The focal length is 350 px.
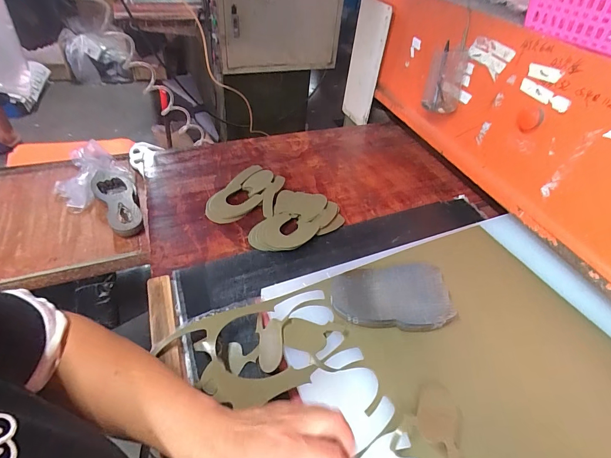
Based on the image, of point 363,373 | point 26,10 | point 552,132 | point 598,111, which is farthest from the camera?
point 26,10

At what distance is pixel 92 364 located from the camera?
11.97 inches

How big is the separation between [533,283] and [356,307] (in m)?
0.328

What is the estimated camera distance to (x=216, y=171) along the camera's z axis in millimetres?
811

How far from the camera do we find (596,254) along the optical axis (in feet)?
1.738

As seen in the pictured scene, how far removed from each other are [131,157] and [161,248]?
2.076 feet

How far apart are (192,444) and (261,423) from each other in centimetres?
5.4

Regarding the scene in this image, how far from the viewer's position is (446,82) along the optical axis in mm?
715

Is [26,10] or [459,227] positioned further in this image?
[26,10]

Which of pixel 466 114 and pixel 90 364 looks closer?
pixel 90 364

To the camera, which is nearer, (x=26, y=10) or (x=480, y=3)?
(x=26, y=10)

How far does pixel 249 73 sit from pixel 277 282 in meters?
1.540

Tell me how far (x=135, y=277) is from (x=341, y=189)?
0.912 metres

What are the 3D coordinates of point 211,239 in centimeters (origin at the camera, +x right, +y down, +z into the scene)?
(-17.7, 2.0, 65.5)

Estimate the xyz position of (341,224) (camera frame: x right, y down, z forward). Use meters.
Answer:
(0.072, -0.009, 0.690)

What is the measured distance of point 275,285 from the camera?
0.539m

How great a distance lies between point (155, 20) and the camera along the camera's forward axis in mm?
1803

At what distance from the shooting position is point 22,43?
2.511 feet

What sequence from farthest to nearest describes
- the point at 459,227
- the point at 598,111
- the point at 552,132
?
the point at 459,227, the point at 552,132, the point at 598,111

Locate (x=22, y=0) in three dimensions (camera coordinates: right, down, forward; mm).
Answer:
(-596, -480, 733)

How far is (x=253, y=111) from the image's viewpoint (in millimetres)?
2032

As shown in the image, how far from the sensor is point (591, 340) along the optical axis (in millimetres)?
536

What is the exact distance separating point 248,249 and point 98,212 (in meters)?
0.587
